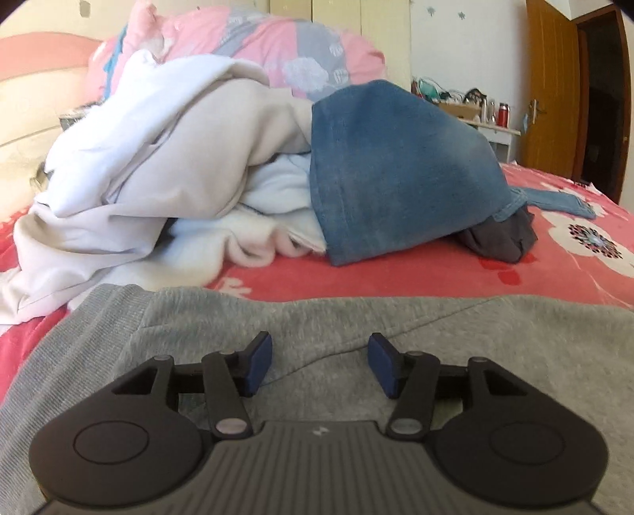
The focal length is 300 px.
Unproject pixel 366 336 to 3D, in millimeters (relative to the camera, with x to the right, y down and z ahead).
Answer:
(24, 33, 149)

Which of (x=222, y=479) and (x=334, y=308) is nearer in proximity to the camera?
(x=222, y=479)

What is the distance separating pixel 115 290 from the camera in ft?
0.468

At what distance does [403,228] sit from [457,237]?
3.83 inches

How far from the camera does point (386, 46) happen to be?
161.8cm

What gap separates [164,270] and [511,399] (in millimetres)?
262

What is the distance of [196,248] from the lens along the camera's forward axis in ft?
0.836

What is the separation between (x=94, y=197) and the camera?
0.673 ft

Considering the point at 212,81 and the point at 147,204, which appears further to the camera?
the point at 212,81

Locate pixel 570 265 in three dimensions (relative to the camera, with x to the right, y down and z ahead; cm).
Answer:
(33.6, -0.9, 29.0)

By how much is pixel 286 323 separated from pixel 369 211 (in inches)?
6.75

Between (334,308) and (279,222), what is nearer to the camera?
(334,308)

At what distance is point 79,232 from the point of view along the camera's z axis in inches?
8.23

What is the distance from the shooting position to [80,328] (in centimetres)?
11.6

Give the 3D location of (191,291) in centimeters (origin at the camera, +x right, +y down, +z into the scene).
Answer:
(-7.0, 1.1, 15.4)

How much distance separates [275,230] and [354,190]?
0.085 m

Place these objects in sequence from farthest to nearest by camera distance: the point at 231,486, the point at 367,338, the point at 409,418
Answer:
the point at 367,338
the point at 409,418
the point at 231,486

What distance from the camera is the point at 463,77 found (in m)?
1.802

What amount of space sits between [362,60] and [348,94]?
0.610 metres

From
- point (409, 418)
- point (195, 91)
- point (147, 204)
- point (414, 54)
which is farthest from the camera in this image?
point (414, 54)

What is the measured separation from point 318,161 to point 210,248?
0.132 m

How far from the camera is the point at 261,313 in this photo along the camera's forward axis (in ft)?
0.523

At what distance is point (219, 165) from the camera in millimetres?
244
